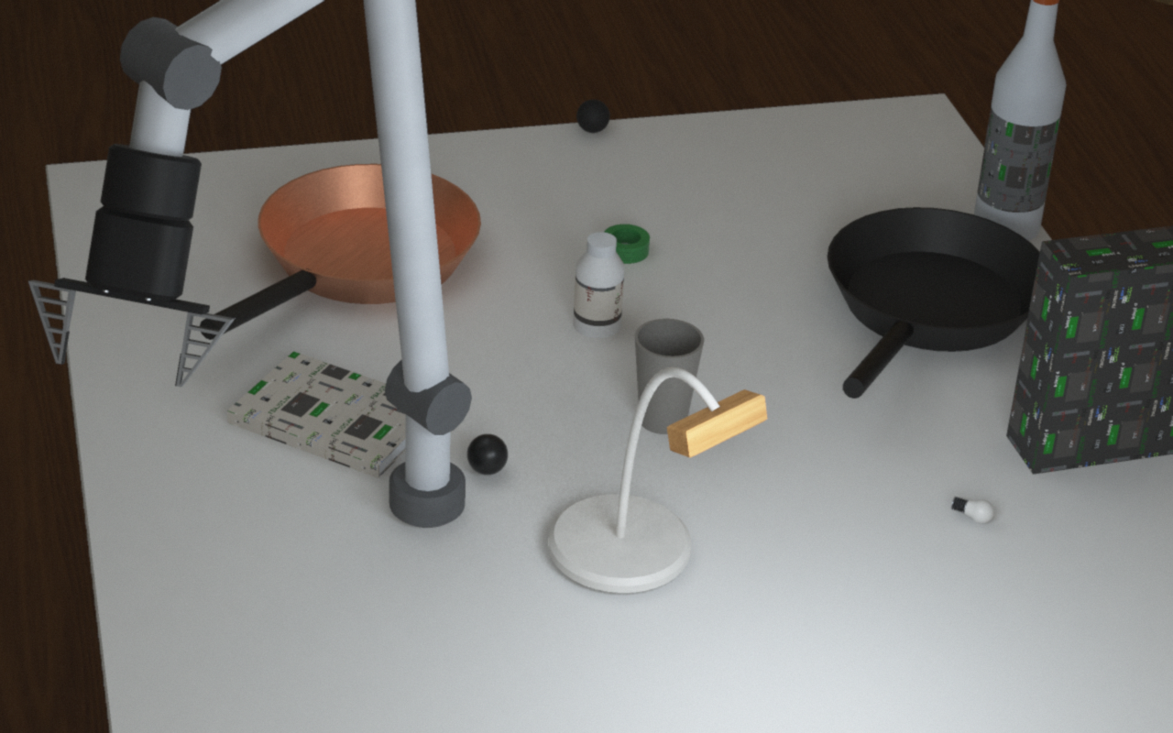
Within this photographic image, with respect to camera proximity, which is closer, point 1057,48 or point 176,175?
point 176,175

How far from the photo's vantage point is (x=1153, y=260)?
7.362 feet

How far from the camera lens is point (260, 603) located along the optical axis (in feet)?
7.024

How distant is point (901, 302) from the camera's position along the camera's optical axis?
2580 millimetres

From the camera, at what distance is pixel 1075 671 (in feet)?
6.943

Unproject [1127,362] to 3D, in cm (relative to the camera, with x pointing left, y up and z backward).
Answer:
(-51.7, 0.4, -229.6)

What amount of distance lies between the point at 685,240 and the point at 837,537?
1.734 ft

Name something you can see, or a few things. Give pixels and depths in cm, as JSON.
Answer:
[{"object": "ball", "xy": [593, 115], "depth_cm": 283.0}, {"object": "bottle", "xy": [598, 288], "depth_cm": 247.0}]

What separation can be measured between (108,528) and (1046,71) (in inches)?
43.71

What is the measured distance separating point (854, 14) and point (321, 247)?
2.340 meters

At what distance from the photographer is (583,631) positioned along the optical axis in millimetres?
2129

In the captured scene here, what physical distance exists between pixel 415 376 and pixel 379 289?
37.6 centimetres

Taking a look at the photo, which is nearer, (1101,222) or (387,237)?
(387,237)

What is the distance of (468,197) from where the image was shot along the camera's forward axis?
8.655 feet

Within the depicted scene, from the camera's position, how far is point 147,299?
1.878 m

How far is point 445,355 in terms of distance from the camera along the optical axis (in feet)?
7.063

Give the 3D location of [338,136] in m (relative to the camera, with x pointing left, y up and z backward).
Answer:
(0.439, 0.408, -4.252)

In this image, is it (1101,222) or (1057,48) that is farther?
(1057,48)
